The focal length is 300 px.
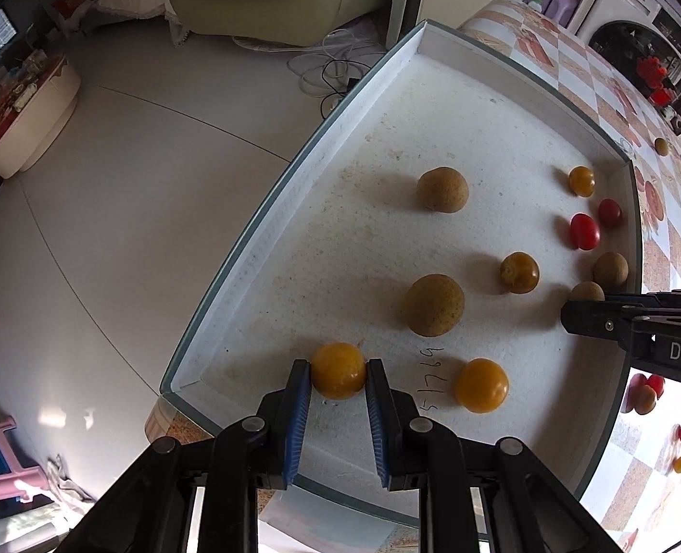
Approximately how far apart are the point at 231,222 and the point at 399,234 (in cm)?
73.1

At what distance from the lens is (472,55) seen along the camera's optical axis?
0.558ft

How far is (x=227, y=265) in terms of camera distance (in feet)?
0.35

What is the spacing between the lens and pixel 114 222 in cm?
78.2

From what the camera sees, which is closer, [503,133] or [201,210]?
[503,133]

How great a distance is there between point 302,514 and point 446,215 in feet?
0.57

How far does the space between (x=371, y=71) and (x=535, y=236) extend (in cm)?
13.5

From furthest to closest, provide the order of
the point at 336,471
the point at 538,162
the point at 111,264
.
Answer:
the point at 111,264
the point at 538,162
the point at 336,471

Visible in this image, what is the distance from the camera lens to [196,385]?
0.12 m

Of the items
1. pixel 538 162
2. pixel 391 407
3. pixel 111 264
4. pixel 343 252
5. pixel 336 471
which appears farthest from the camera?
pixel 111 264

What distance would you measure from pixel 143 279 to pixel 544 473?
3.066 ft

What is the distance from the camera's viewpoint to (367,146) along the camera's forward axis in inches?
6.30

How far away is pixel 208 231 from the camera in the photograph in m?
0.77

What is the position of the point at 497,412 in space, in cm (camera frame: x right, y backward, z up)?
(8.1, -12.5, -6.9)

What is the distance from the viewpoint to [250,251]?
120mm

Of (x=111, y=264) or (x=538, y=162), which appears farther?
(x=111, y=264)

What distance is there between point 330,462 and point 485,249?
133 millimetres

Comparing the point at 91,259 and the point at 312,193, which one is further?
the point at 91,259

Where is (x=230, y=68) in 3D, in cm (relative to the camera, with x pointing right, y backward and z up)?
(-46.1, -96.7, 89.0)

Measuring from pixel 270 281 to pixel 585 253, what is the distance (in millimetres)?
201

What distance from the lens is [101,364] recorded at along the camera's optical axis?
66.5cm

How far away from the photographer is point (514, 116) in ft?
0.59

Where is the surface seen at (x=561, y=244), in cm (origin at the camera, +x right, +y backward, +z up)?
(14.1, -15.1, 2.2)
